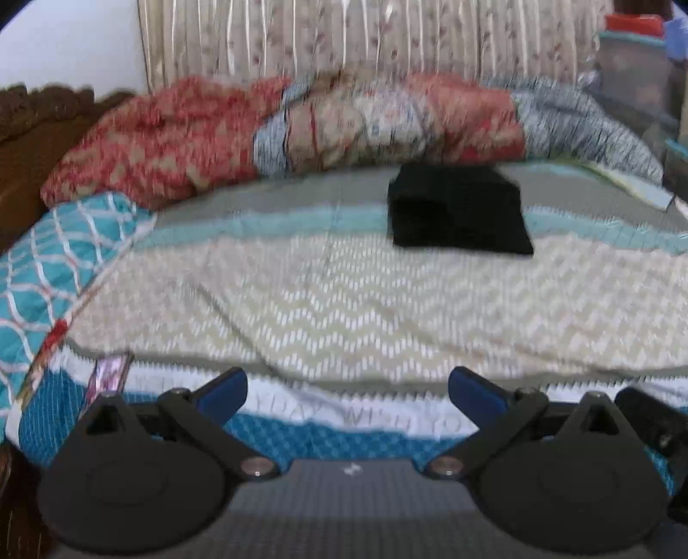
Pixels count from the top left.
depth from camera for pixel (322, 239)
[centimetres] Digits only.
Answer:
48.2
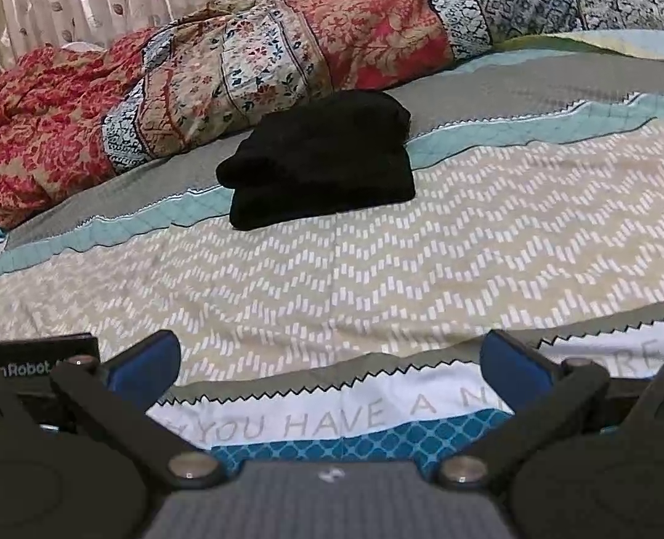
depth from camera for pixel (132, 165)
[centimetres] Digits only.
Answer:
75.0
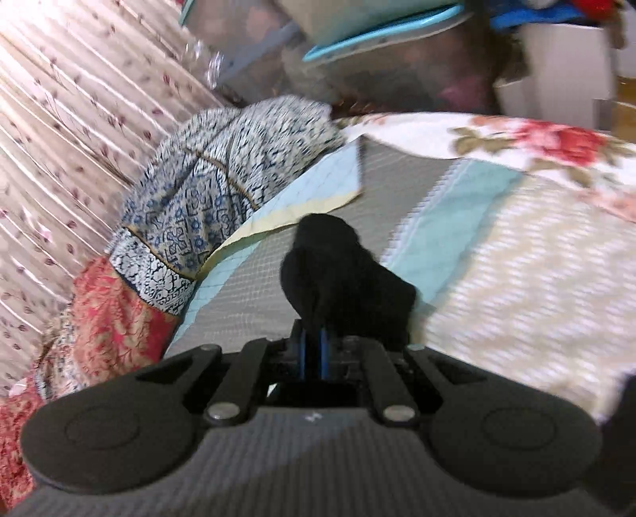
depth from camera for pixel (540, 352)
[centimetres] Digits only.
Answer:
15.5
